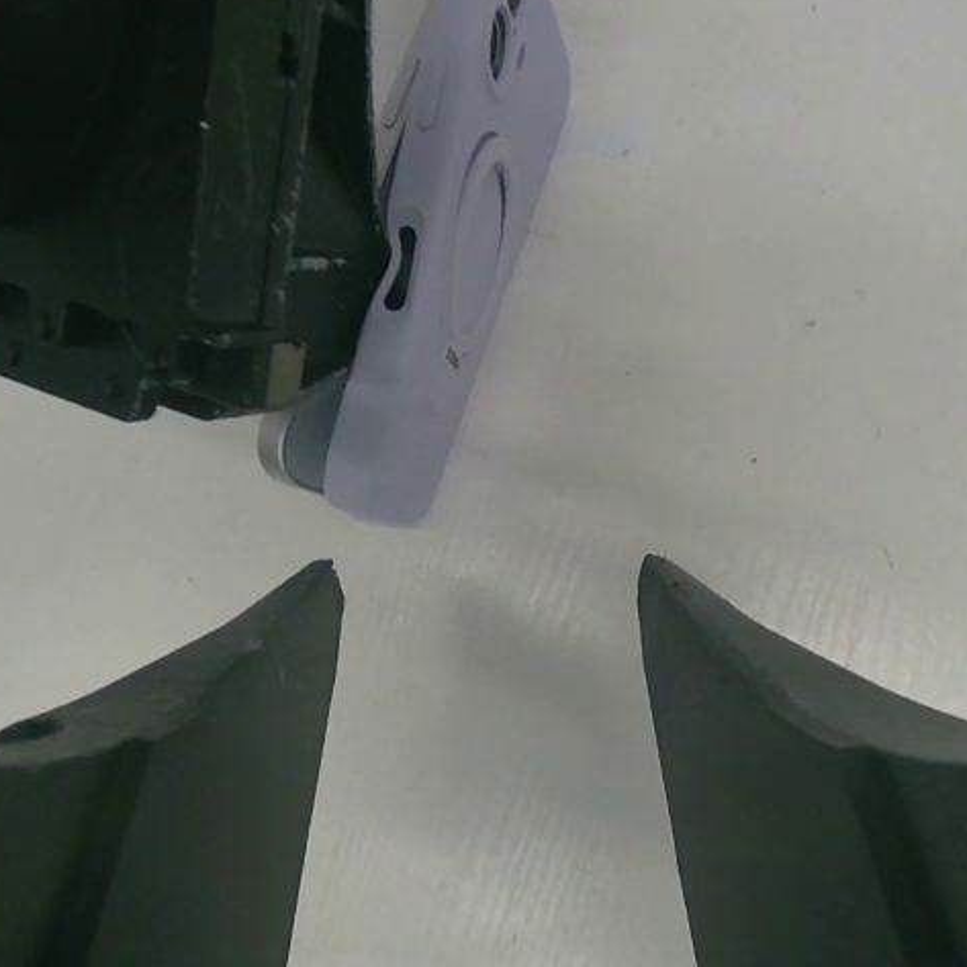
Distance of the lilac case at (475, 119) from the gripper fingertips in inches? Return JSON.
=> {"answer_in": 4.4}
